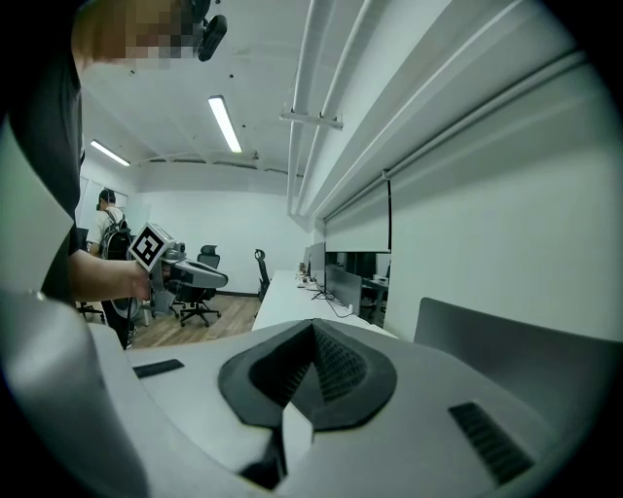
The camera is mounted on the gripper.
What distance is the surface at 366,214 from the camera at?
The z-distance from the camera to the surface at 366,214 is 135.9 cm.
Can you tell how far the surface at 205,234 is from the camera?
In camera coordinates, the surface at 205,234 has a depth of 299.1 cm.
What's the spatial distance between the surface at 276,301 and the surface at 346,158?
The segment joining the surface at 276,301 and the surface at 346,158 has a length of 137.5 cm.
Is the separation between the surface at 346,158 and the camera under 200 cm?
Yes
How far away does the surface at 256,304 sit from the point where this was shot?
The range from the camera to the surface at 256,304 is 282.8 cm.
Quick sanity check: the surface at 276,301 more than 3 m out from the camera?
No
